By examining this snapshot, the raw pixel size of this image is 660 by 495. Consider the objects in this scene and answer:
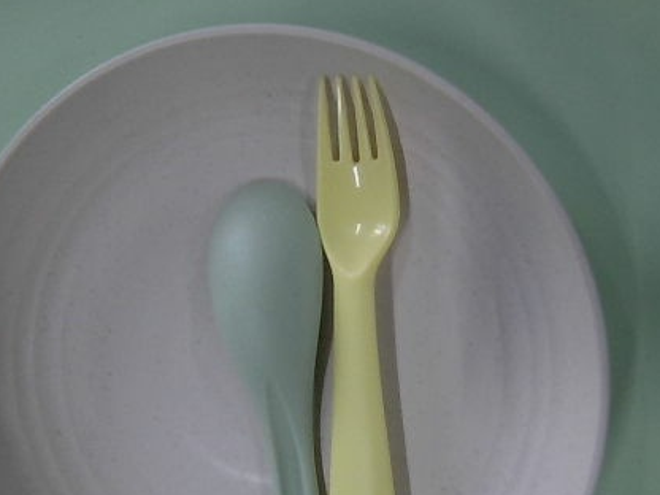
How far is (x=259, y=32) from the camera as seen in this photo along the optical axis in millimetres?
208

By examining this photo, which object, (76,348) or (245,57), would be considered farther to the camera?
(76,348)

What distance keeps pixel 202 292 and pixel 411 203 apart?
0.238 feet

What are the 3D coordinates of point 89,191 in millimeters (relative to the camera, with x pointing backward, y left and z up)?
(-238, 76, 18)

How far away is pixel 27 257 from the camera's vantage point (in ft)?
0.782

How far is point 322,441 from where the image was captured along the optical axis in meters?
0.228

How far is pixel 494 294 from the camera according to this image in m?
0.216

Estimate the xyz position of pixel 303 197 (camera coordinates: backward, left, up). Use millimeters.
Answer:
(-229, 8, 15)

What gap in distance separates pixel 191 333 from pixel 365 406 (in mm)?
63

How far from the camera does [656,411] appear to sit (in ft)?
0.697

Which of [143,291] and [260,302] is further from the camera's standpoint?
[143,291]

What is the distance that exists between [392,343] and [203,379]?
0.207 ft

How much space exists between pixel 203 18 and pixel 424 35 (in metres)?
0.070

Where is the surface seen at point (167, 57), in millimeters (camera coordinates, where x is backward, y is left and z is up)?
(-217, 46, 54)

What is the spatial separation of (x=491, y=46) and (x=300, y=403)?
0.399 feet

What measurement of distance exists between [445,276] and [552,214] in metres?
0.042

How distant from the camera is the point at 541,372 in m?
0.209

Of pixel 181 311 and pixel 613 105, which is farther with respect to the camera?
pixel 181 311

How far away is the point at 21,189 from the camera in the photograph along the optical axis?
230mm

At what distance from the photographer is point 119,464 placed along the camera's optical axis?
24.3 centimetres

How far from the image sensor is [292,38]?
0.208 metres
